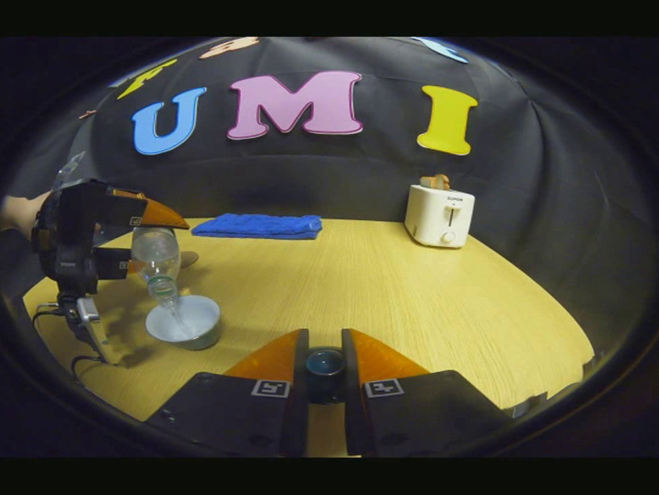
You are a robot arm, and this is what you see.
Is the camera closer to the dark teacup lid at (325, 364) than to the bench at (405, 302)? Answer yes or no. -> yes
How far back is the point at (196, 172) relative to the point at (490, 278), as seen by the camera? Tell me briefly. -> 10 inches, approximately.
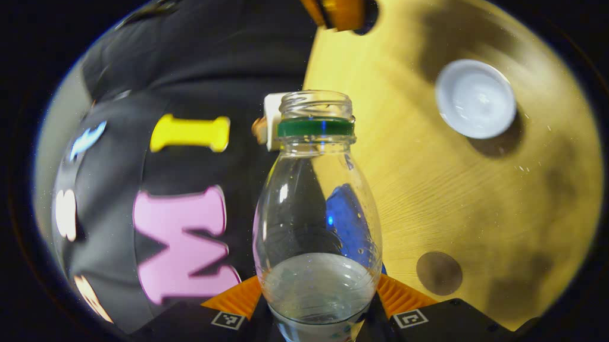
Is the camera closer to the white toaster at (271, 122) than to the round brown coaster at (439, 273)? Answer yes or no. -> no
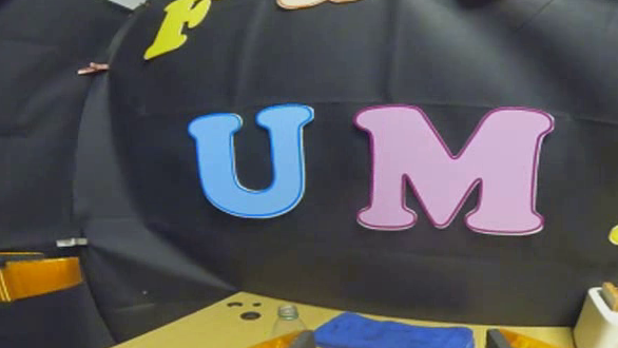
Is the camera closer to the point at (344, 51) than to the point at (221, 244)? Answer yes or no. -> yes
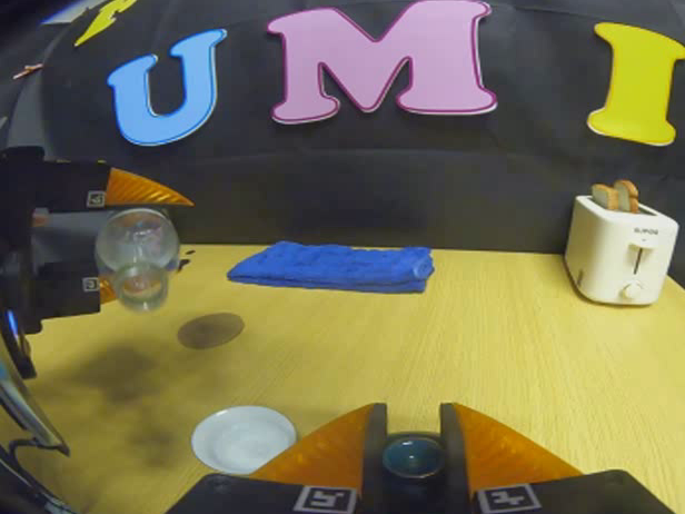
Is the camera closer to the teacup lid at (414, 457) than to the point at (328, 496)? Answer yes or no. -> no
